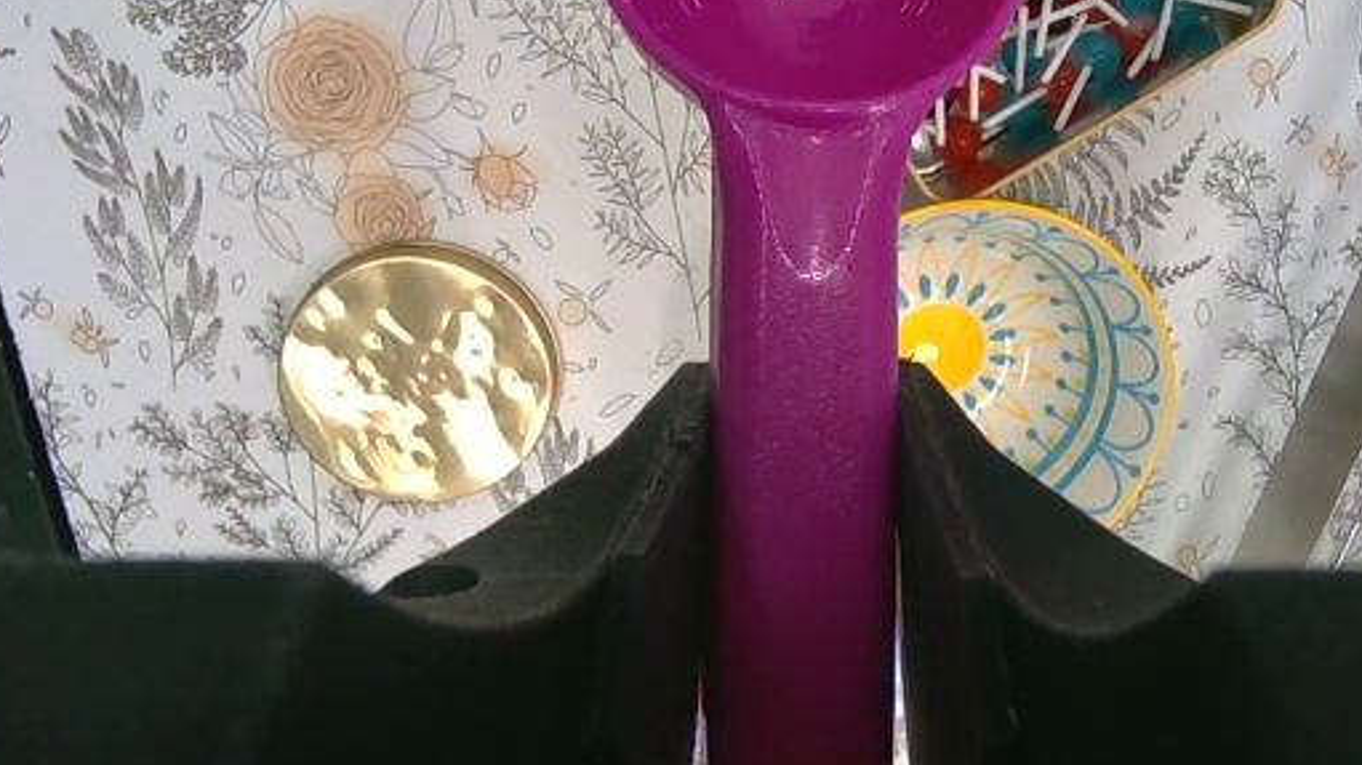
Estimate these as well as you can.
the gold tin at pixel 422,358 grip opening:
81 millimetres
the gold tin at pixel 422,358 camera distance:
321 millimetres
